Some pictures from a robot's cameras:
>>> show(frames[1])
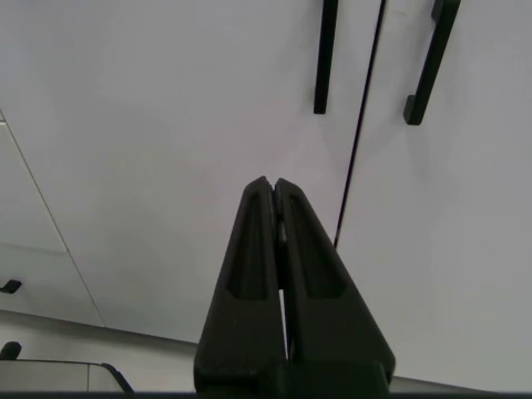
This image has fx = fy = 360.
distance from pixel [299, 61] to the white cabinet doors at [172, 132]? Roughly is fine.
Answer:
14 cm
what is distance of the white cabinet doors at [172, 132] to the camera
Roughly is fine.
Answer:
I'd say 35 cm.
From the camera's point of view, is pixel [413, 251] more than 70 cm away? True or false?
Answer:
false
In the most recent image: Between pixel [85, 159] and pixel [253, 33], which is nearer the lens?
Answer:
Pixel [253, 33], by the look of it.
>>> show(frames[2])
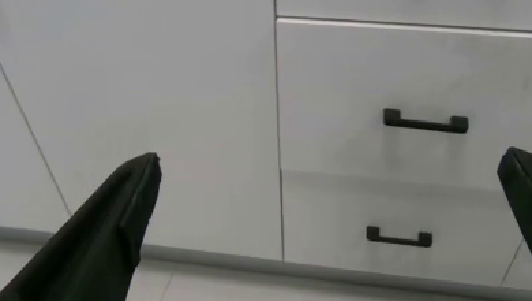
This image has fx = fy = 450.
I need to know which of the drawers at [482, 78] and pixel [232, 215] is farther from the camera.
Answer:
My answer is pixel [232, 215].
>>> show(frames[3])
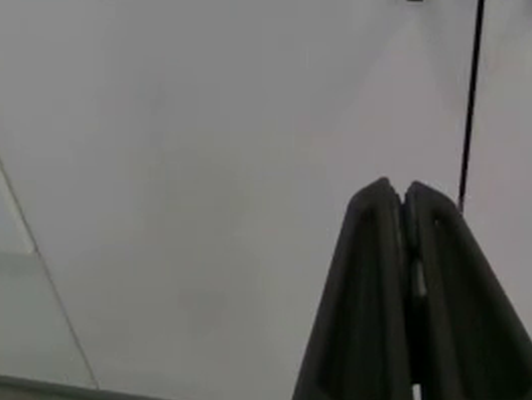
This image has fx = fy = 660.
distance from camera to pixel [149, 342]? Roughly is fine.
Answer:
Depth: 67 cm.
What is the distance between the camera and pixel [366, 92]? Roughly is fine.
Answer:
Its depth is about 42 cm.
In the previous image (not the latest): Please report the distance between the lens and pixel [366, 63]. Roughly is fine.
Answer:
Looks like 51 cm.
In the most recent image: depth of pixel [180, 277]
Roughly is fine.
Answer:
I'd say 59 cm.
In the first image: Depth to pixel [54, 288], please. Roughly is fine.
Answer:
I'd estimate 59 cm.
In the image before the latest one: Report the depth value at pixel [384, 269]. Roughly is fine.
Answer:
Depth: 70 cm.
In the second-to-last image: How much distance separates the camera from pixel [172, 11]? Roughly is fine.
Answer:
Around 54 cm.
